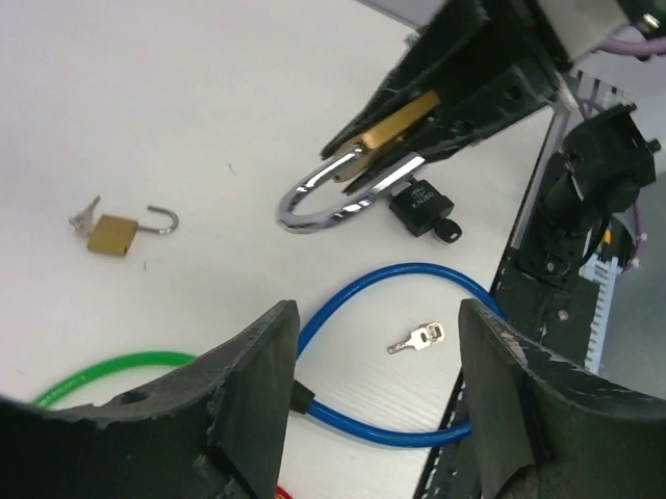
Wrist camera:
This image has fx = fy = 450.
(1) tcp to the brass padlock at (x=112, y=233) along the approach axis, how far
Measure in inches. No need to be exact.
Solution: approximately 8 in
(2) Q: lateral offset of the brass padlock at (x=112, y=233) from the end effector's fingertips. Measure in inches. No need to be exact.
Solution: 10 in left
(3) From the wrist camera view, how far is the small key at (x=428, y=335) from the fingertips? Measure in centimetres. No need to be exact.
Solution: approximately 30 cm
